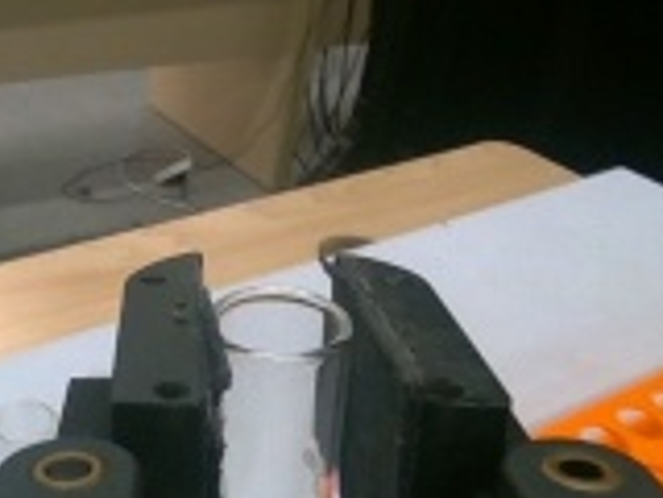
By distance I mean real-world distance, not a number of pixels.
From point (113, 139) to point (205, 205) it is 399 mm.
From point (656, 450) to point (31, 412) it is 238 mm.
From point (598, 350) to point (271, 375) it is 420 mm.
The camera sees point (31, 412) at a depth of 352 mm.
Of point (113, 139) and point (296, 2), the more remote from the camera is point (113, 139).
Of point (271, 375) and point (656, 450), the more distant from the viewpoint is point (656, 450).
With point (598, 350) set to zero depth, point (205, 205) sits at 1504 mm.
